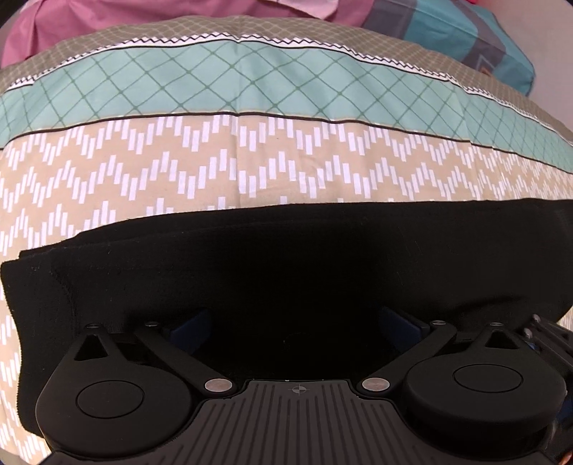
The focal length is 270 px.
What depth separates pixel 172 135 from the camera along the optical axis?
16.7cm

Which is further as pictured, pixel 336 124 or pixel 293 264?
pixel 336 124

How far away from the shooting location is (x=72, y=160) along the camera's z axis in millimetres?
142

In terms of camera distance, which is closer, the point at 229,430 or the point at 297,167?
the point at 229,430

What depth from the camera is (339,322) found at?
14.2 centimetres

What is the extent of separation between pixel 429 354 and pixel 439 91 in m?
0.284

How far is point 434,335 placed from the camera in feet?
0.282

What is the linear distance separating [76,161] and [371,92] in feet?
0.832

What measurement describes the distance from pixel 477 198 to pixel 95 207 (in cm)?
32.1

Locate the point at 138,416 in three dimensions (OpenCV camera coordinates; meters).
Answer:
(-0.036, 0.039, 0.044)

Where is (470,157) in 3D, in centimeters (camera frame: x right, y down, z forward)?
(17.9, -9.1, 22.3)

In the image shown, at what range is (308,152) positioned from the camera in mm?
189

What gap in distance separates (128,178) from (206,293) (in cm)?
10.0

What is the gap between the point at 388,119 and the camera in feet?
0.686

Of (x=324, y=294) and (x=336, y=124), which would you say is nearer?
(x=324, y=294)

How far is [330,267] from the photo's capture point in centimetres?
14.9

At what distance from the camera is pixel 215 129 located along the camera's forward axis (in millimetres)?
175

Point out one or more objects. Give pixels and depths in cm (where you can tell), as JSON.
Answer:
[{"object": "blue-grey pillow", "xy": [483, 39]}, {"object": "patterned bedspread", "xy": [250, 167], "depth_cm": 17.7}, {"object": "black pants", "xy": [286, 264], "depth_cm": 14.6}]
